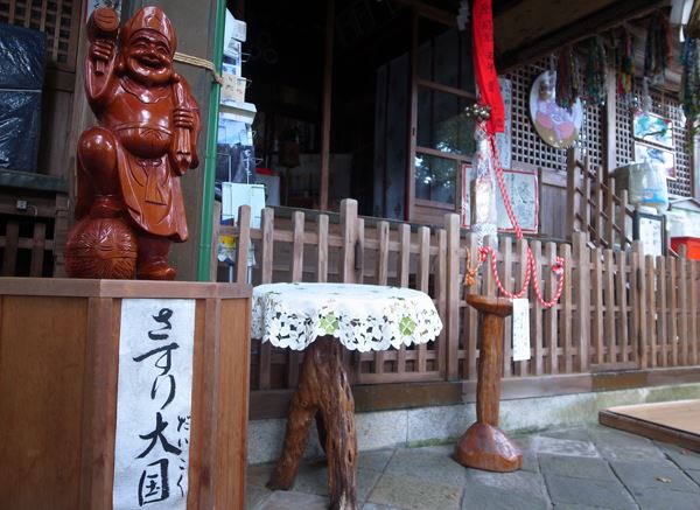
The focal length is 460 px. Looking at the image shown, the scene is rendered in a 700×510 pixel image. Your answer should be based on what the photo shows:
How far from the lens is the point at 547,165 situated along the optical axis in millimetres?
7773

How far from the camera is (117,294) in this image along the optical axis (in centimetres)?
140

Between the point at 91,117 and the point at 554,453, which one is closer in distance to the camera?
the point at 91,117

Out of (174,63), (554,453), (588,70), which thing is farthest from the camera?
(588,70)

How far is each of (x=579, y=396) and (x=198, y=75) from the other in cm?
402

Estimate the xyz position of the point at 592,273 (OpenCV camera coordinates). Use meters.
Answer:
(2.32, 0.18, 4.39)

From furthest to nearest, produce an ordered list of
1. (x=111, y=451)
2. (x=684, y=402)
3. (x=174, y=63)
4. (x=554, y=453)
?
(x=684, y=402) → (x=554, y=453) → (x=174, y=63) → (x=111, y=451)

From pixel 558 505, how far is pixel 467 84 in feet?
20.1

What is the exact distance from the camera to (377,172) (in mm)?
7727

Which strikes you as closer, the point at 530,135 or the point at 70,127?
the point at 70,127

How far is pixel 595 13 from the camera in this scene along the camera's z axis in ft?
18.0

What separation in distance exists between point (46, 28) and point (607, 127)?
8398 mm

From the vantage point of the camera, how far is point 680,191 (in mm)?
9617

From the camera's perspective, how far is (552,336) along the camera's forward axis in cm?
405

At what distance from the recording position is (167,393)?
1497 millimetres

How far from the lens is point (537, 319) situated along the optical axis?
403 centimetres

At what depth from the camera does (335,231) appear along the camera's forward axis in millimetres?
3475

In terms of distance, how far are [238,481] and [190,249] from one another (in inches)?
48.8

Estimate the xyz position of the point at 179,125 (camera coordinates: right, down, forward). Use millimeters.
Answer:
(-664, -503, 1775)

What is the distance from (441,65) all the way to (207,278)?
592 centimetres

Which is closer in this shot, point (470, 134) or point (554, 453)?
point (554, 453)

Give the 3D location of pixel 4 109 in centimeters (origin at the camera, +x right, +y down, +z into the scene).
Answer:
(-270, -114, 357)

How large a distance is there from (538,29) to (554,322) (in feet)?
13.7
